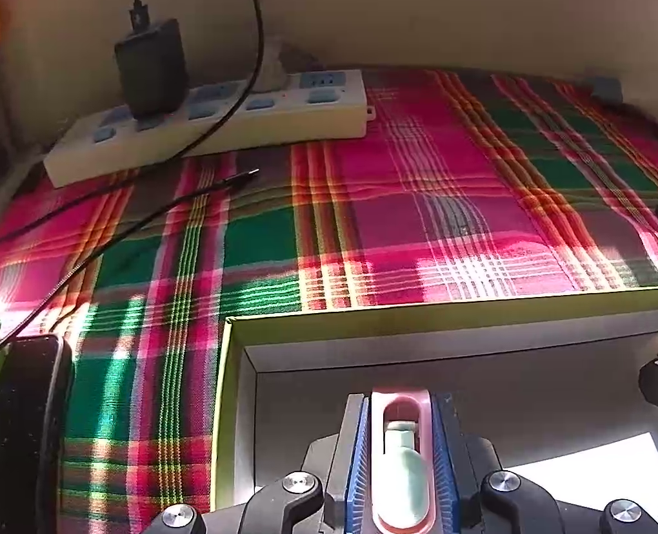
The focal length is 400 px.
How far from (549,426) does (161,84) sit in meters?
0.304

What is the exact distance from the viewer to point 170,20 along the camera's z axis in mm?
231

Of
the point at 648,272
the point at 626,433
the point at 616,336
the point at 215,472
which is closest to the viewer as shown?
the point at 215,472

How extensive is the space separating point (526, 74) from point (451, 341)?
372 mm

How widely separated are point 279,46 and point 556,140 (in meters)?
0.228

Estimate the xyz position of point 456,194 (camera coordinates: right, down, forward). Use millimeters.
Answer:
(70, -42, 213)

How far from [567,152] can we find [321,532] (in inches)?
11.57

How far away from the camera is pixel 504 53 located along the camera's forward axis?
34.6cm

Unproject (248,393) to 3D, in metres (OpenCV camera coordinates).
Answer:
(-0.028, 0.042, 0.129)

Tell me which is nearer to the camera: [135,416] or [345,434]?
[345,434]

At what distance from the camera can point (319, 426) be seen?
0.128 m

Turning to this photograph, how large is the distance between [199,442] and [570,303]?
0.465ft

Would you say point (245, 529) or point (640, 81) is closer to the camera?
point (245, 529)

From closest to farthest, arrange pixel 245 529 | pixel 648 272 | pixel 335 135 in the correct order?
pixel 245 529
pixel 648 272
pixel 335 135

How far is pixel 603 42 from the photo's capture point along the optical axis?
1.042 ft

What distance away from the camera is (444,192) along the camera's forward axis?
214 mm

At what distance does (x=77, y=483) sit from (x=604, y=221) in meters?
0.301

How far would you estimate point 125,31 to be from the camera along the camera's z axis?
29.7cm

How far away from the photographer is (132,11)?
0.219 metres

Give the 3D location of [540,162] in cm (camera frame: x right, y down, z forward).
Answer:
(14.3, -7.6, 24.0)

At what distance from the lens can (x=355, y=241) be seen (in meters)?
0.190

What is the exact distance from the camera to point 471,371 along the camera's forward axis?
13.6 centimetres

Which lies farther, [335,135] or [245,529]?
[335,135]
